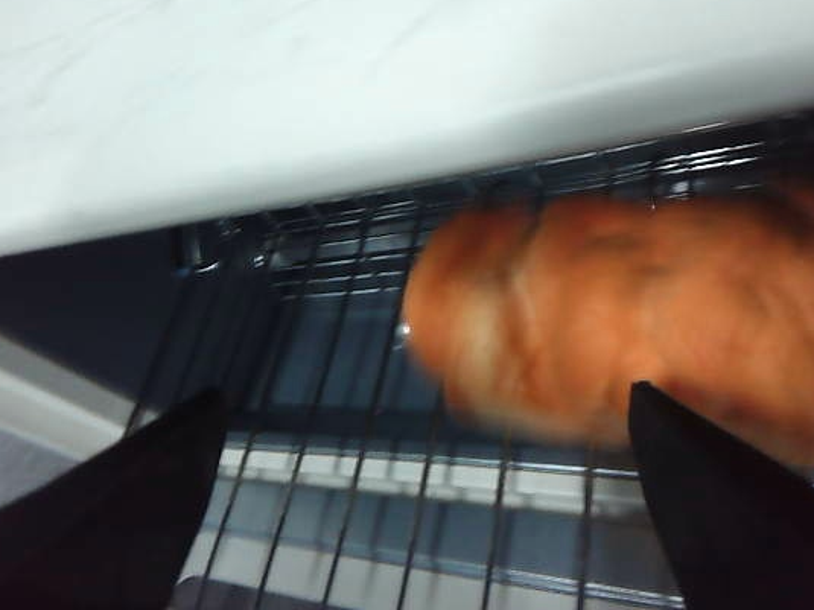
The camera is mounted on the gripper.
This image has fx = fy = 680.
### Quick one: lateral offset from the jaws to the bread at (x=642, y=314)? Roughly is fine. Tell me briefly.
Probably 4 centimetres right.

